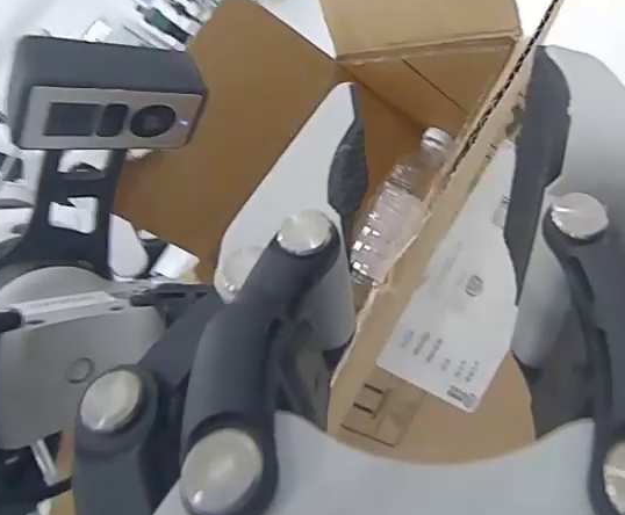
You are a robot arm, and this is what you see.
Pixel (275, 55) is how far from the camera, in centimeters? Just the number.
47.4

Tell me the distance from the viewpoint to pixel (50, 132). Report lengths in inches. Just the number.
8.8

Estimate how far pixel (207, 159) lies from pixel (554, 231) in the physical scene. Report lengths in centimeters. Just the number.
42.2

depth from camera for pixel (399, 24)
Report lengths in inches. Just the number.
15.5

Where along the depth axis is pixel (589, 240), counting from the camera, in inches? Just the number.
2.9

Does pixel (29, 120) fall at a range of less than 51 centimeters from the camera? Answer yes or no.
Yes

